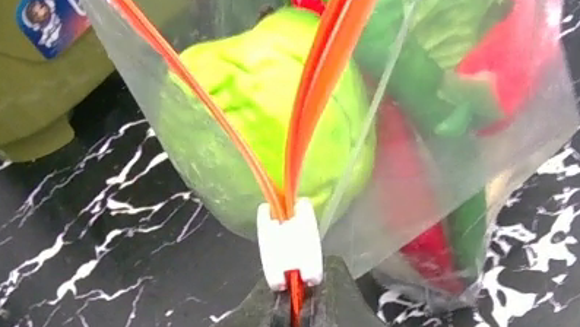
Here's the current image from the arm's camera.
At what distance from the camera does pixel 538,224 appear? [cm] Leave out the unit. 31.0
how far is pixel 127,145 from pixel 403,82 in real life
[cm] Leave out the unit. 32.9
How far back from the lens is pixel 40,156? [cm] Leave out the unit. 46.5
